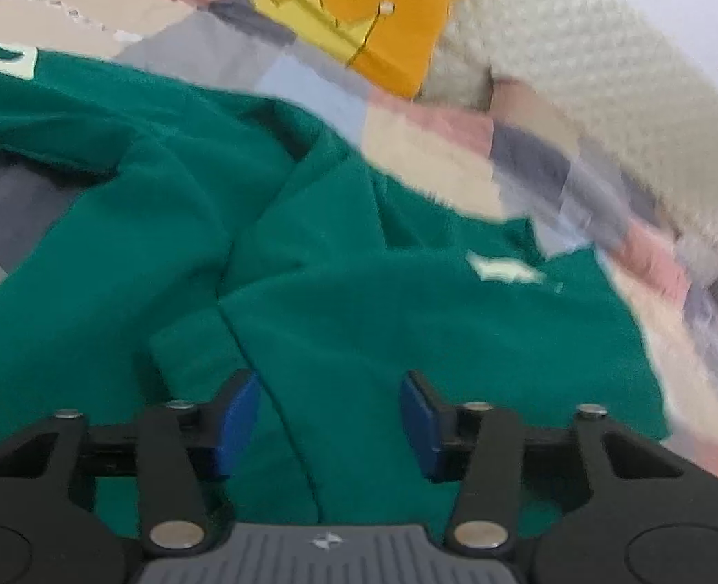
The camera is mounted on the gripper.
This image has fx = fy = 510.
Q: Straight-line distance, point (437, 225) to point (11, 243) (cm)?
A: 32.4cm
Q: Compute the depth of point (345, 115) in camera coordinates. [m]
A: 0.707m
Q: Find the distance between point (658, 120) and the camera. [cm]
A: 112.4cm
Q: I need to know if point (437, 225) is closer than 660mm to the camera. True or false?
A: true
